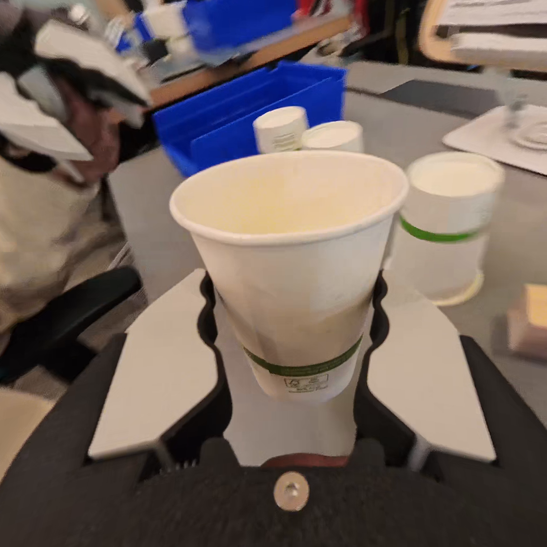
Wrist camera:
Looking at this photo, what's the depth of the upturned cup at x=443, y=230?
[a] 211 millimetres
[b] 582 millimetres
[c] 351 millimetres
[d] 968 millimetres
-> [a] 211 millimetres
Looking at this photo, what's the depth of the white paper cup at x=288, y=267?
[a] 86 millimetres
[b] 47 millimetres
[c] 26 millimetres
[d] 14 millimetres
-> [a] 86 millimetres
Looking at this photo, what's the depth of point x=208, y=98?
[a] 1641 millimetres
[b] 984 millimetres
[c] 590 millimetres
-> [c] 590 millimetres
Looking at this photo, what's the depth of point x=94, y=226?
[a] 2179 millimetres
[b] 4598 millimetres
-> [a] 2179 millimetres
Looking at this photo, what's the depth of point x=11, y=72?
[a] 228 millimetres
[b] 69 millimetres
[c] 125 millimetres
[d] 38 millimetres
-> [a] 228 millimetres
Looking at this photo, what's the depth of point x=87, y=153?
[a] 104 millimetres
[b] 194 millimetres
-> [b] 194 millimetres
